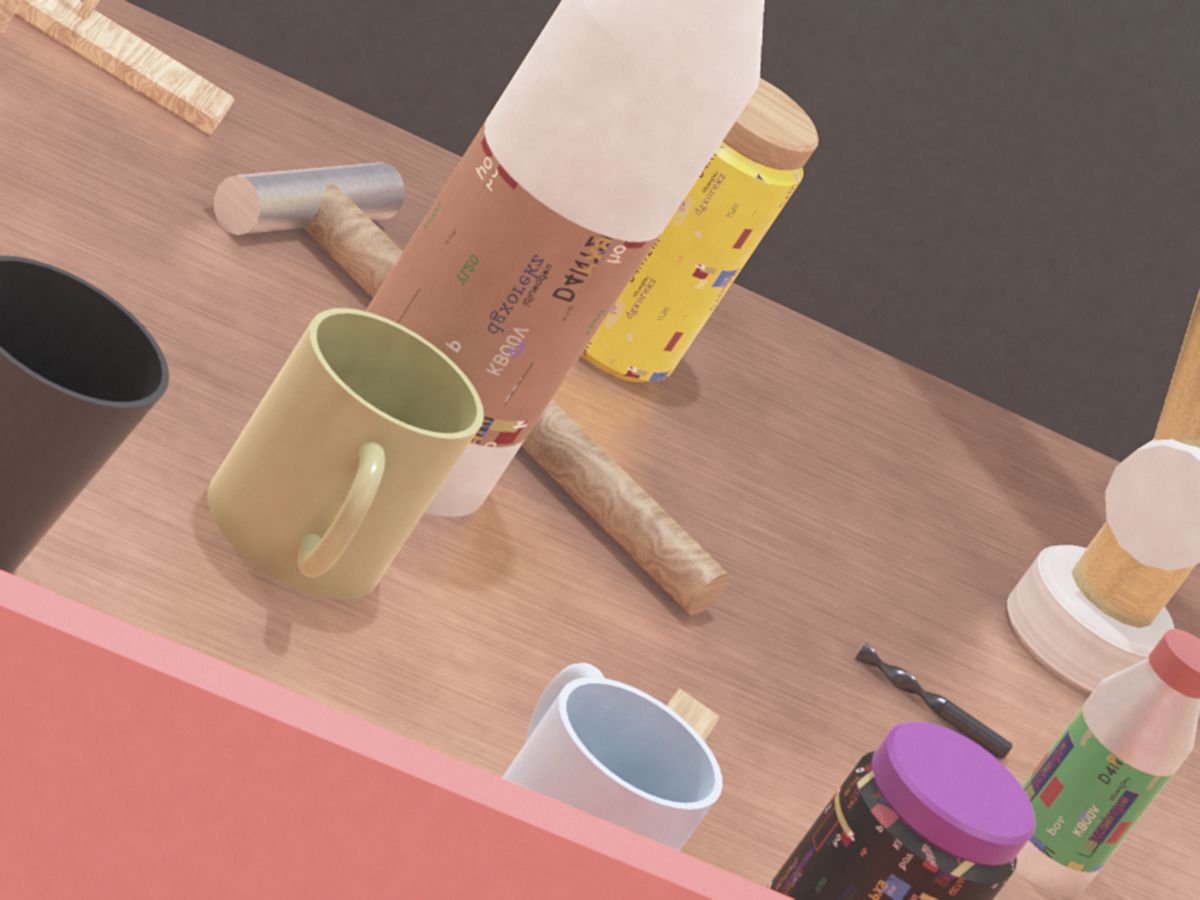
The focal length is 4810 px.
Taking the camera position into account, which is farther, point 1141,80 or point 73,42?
point 1141,80

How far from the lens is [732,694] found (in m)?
2.086

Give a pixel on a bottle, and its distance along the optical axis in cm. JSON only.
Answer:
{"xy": [1111, 765], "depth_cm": 206.5}

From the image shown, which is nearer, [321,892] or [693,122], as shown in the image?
[321,892]

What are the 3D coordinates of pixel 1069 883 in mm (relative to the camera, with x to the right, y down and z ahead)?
(205, 189, 2096)

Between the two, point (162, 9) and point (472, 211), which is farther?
point (162, 9)

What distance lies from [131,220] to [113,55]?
0.127 metres

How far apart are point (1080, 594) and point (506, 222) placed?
408 mm

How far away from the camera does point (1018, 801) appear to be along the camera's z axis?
6.214 ft

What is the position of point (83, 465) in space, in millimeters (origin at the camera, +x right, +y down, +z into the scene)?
(-194, 6, 1808)

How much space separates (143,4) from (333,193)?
1.439 feet

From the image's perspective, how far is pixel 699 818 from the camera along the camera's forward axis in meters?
1.841

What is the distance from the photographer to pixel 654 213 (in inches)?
78.95

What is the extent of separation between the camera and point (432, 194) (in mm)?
2321

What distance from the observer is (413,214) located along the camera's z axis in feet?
7.522

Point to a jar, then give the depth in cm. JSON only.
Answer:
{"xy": [914, 825], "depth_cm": 186.0}

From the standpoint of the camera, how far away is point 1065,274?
9.028 ft

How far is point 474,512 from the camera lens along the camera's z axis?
82.35 inches

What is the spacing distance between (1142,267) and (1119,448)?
4.85 inches
